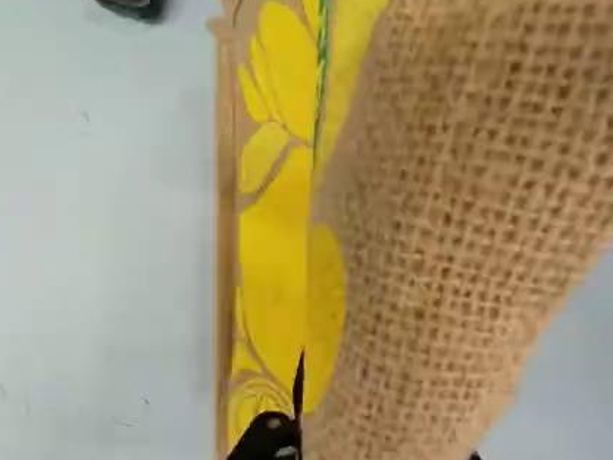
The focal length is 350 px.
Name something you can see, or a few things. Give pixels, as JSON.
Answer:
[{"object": "burlap bag", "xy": [471, 133]}]

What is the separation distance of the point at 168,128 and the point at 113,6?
0.380 ft

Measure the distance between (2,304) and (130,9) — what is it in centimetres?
33.3

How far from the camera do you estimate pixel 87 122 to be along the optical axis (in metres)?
0.404

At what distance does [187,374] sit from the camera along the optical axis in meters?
0.415

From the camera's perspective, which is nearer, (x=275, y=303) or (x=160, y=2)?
(x=275, y=303)

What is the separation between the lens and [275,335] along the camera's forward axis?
23.1cm

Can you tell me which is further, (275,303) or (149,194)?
(149,194)

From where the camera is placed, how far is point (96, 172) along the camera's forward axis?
0.406 metres

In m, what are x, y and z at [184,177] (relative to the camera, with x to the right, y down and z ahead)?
(-0.128, -0.054, 0.407)

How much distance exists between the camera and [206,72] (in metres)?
0.404

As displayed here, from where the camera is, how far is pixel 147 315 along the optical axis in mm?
412

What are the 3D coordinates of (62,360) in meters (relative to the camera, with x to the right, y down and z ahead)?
(-0.273, 0.149, 0.413)

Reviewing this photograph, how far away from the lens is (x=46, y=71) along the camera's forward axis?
1.321 feet

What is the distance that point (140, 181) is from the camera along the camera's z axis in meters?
0.407

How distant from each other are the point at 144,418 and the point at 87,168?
0.287 metres

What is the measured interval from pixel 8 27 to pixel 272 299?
0.394 meters
